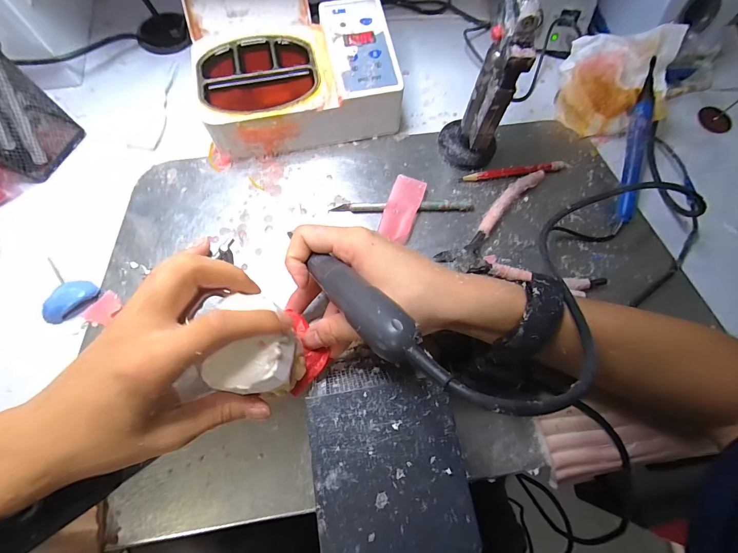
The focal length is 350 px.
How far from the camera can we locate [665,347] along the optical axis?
0.218 metres

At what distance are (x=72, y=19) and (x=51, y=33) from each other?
0.160 ft

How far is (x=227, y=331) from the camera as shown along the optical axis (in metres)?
0.179

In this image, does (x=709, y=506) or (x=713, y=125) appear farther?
(x=713, y=125)

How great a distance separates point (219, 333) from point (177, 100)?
12.76 inches

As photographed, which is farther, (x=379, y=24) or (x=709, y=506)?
(x=379, y=24)

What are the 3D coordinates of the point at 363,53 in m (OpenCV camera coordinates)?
(-0.006, -0.209, 0.325)

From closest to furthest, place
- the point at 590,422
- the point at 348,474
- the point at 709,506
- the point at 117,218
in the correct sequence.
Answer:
the point at 348,474, the point at 709,506, the point at 590,422, the point at 117,218

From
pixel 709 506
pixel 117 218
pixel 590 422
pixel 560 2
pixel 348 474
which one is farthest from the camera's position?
pixel 560 2

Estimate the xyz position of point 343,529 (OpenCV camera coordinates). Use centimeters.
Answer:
(-1.3, 13.1, 17.9)

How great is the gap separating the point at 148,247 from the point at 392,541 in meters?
0.304

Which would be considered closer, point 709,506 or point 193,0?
point 709,506

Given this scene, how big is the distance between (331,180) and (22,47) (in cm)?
32.5

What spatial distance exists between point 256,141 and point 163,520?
0.321 metres

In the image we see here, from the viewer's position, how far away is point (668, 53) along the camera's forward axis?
35.9cm

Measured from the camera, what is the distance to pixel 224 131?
31.6 cm

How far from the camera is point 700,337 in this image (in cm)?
21.7

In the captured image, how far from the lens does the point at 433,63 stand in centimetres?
41.3

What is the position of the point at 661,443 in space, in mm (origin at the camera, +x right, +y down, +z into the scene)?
(222, 127, 263)

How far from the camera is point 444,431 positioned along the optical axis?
0.195m

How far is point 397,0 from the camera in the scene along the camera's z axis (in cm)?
44.1

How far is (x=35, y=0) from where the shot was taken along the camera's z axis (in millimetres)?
331

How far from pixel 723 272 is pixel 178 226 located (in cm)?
63.9
